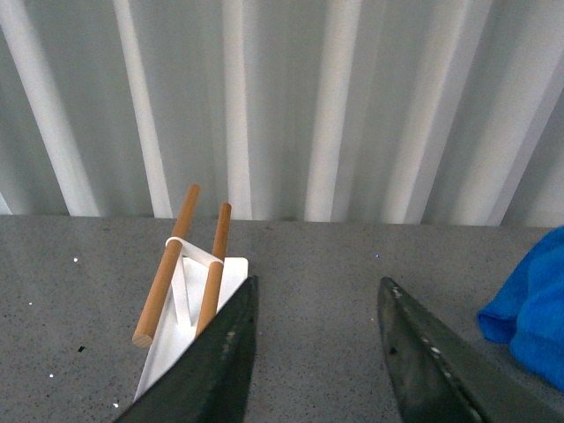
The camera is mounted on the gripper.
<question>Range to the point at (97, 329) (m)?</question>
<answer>approximately 0.429 metres</answer>
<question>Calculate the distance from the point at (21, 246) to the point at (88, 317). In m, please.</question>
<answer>approximately 0.229 metres</answer>
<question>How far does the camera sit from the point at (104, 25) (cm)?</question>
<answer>approximately 49.8 centimetres</answer>
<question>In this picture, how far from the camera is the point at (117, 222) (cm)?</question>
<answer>approximately 63.1 centimetres</answer>
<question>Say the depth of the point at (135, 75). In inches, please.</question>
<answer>approximately 19.6 inches</answer>
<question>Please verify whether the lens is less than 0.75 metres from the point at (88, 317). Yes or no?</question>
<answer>yes</answer>
